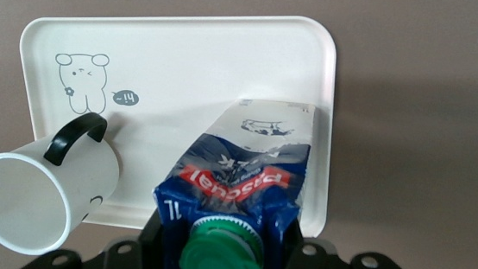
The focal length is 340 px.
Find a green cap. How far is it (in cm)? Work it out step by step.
Pixel: (223, 254)
Endpoints: (179, 260), (262, 260)
Size in the image = 262 - 179 = 83 px
Physical size ≈ 3.2 cm
Depth = focal length · physical size / size in the image = 340 · 3.2 / 83 = 13.1 cm
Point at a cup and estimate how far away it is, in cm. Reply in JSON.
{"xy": [33, 193], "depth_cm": 33.0}
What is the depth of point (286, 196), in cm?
13.6
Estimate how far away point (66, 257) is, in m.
0.110
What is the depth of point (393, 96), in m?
0.293
